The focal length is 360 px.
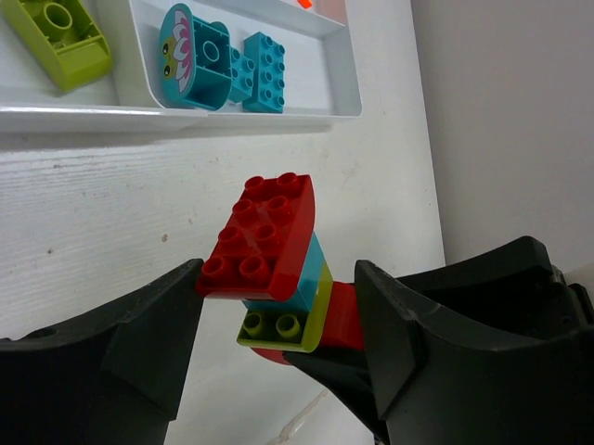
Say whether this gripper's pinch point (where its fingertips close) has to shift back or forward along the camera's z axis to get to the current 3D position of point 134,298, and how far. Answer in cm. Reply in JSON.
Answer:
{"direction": "back", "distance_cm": 4.9}

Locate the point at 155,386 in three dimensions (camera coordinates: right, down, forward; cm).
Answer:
(-3.9, 4.3, 9.7)

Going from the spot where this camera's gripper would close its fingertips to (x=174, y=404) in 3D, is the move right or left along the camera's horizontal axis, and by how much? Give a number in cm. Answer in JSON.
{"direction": "left", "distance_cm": 3.3}

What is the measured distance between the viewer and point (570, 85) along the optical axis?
1.869 ft

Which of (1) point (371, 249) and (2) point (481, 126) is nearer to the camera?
(1) point (371, 249)

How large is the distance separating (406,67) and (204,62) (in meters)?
0.480

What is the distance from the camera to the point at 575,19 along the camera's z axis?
55.1 centimetres

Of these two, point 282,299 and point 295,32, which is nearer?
point 282,299

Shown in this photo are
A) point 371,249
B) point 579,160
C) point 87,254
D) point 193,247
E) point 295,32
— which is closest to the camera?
point 87,254

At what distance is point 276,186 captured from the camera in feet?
0.520

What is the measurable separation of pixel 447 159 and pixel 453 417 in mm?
708

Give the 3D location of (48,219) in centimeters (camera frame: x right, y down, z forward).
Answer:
(-14.0, -0.5, 20.1)

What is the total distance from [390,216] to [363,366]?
0.387 metres

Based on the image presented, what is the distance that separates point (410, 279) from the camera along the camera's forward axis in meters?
0.195

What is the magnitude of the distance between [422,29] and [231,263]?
71.7 centimetres

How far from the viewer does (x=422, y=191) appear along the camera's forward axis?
2.080 ft

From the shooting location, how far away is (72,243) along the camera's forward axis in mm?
209

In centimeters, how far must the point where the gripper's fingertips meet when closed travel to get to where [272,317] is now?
2.6

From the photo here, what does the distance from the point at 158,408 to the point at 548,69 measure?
723 mm

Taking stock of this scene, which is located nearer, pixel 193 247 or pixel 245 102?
pixel 193 247

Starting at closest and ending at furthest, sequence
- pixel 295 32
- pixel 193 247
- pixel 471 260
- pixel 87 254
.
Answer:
pixel 471 260
pixel 87 254
pixel 193 247
pixel 295 32

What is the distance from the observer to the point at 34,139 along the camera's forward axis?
0.197 metres

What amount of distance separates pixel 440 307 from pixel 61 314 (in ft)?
0.671

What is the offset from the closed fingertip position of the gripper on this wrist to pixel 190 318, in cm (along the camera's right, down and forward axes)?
(-3.3, 1.6, -2.0)

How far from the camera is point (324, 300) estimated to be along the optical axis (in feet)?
0.565

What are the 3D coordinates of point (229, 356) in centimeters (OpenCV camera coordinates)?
(-5.6, 10.4, 29.2)

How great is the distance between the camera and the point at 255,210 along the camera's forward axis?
150 mm
